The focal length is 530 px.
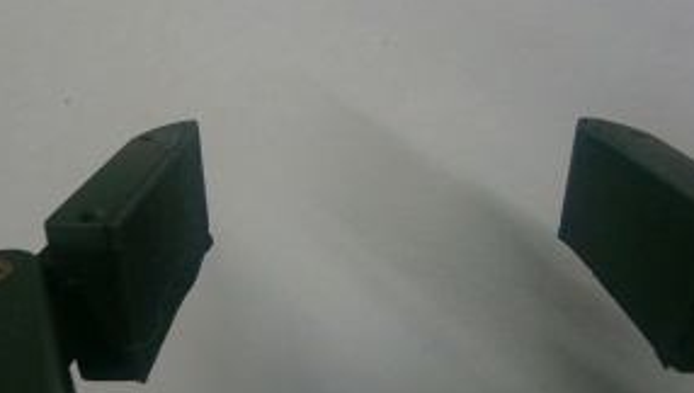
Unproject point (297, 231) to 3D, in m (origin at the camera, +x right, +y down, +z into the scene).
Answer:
(-0.013, 0.009, 0.142)

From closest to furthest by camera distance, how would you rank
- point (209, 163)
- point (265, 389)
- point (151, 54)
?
1. point (265, 389)
2. point (209, 163)
3. point (151, 54)

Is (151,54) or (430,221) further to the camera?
(151,54)

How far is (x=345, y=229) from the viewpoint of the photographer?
0.139 m

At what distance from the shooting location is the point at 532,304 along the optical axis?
0.398 ft

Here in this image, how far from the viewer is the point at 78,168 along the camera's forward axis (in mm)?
169

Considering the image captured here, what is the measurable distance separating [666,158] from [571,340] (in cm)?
5.2

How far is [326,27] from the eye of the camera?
0.164m

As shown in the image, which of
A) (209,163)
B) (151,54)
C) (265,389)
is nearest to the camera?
(265,389)

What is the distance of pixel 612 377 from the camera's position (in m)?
0.112

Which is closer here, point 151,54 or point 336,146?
point 336,146

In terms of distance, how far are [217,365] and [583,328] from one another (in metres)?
0.087

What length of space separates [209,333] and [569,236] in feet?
0.295

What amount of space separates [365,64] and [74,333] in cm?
11.0

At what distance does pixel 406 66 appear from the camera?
152 millimetres

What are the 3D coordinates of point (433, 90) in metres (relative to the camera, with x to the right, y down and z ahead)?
(0.024, -0.030, 0.147)

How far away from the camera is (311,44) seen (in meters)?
0.163

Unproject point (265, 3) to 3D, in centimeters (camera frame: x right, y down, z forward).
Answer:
(-2.7, -6.5, 17.4)

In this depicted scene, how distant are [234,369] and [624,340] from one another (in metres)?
0.090

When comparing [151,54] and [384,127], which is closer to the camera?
[384,127]

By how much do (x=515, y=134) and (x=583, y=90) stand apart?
0.021 meters

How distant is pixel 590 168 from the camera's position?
0.091m

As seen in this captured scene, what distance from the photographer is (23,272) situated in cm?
6.8
